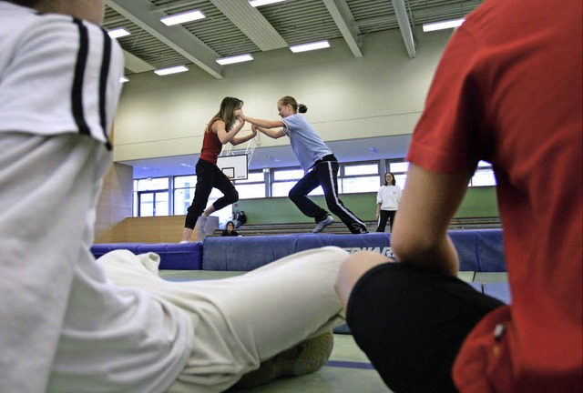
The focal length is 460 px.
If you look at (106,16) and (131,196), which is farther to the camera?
(131,196)

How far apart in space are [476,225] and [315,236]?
672 centimetres

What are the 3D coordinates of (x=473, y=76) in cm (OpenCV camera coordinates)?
(22, -14, 56)

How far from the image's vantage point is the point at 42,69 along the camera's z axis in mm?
592

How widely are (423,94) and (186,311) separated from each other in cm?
1091

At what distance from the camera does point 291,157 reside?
13594 millimetres

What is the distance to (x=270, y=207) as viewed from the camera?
12.2 metres

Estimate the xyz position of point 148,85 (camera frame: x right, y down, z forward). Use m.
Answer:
(-4.12, -3.22, 13.38)

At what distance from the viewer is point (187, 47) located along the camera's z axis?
1097 centimetres

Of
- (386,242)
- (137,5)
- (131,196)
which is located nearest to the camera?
(386,242)

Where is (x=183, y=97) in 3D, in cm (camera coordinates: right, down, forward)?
(-300, -275, 1288)

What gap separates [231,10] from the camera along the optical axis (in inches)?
375

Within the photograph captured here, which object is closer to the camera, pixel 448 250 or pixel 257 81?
pixel 448 250

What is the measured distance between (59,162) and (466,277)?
2901 millimetres

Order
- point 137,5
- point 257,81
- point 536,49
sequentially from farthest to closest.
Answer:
point 257,81 → point 137,5 → point 536,49

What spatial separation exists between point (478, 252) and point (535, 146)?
3.38 m

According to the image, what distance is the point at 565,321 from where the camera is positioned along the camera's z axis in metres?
0.52

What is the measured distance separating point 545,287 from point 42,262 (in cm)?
61

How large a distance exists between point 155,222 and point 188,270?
9079mm

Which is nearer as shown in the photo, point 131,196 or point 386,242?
point 386,242

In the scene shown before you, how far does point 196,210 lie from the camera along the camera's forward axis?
506 cm

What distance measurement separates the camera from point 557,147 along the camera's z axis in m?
0.51

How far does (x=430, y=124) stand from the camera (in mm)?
624
